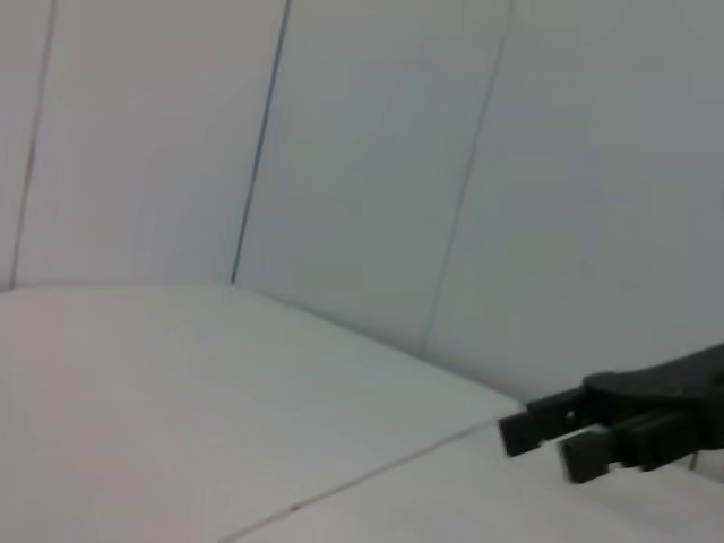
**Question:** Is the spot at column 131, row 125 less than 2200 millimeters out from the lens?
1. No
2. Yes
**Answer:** 2

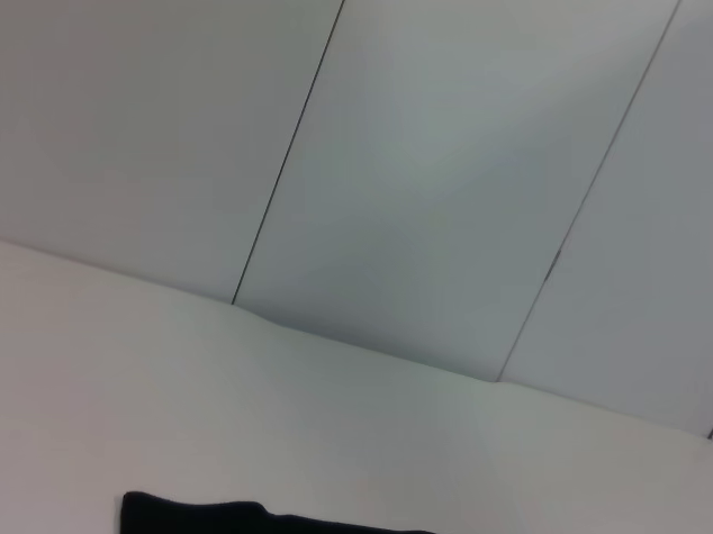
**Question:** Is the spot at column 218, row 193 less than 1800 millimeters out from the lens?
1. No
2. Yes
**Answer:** 2

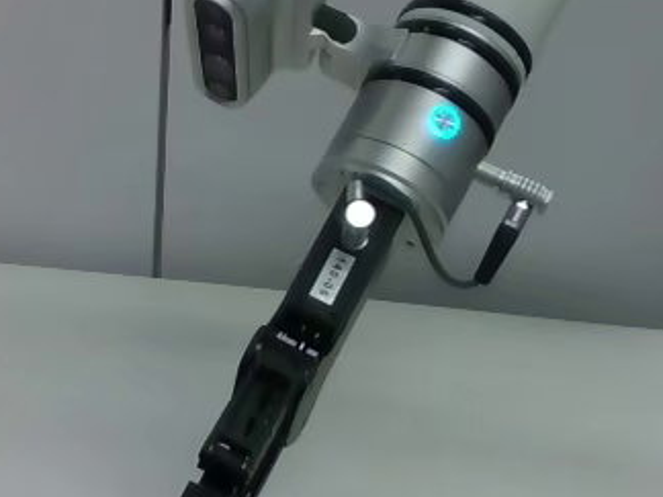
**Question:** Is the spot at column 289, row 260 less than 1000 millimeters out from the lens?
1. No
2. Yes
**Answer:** 2

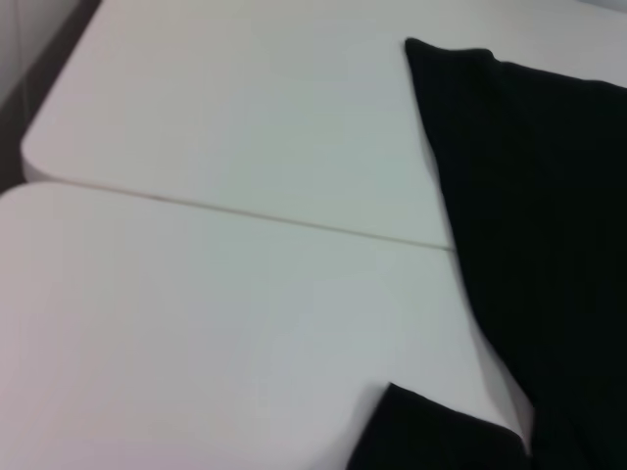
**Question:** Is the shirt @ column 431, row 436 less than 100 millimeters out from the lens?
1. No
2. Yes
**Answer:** 1

